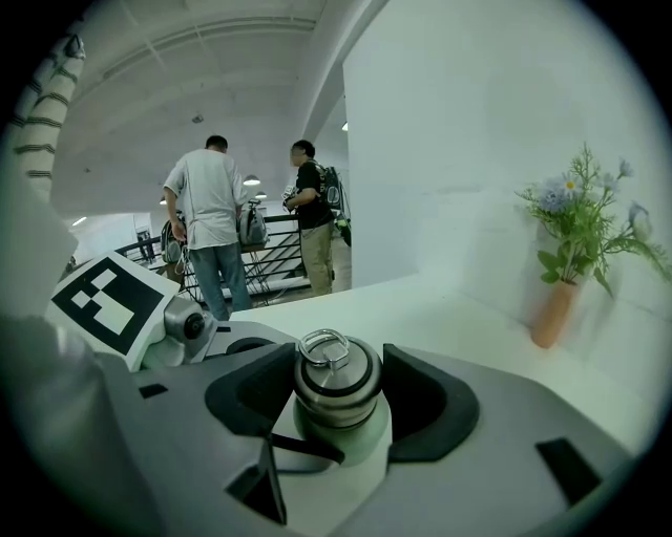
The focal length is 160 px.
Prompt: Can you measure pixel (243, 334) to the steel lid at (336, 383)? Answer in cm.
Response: 8.5 cm.

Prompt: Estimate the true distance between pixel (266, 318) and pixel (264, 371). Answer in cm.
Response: 30.9 cm.

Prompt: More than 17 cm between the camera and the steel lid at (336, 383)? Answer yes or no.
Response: No.

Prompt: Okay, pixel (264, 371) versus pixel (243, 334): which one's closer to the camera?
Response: Pixel (264, 371).

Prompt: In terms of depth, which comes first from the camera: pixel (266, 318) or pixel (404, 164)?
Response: Pixel (266, 318).

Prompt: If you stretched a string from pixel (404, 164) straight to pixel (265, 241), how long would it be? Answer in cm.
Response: 157.0 cm.

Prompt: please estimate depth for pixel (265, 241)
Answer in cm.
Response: 166.2 cm.

